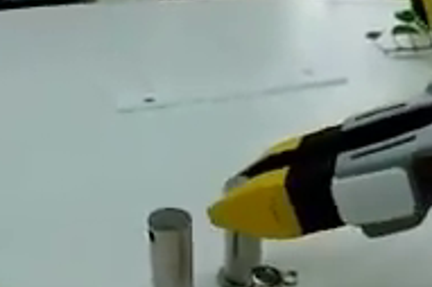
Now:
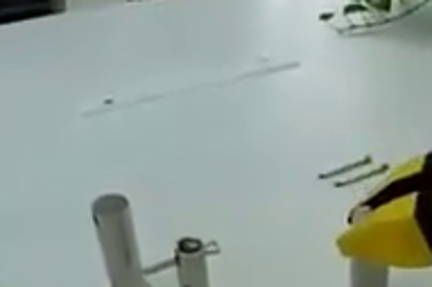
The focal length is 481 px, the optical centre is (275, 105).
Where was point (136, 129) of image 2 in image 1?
[176, 132]
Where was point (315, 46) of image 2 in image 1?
[358, 64]
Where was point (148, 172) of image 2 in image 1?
[189, 180]
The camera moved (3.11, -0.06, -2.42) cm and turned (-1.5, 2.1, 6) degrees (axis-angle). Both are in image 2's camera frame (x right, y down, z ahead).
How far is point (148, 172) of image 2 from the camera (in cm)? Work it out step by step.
Same point in image 1: (189, 180)
Lens distortion: too large to triangulate
Estimated depth ≈ 37.4 cm
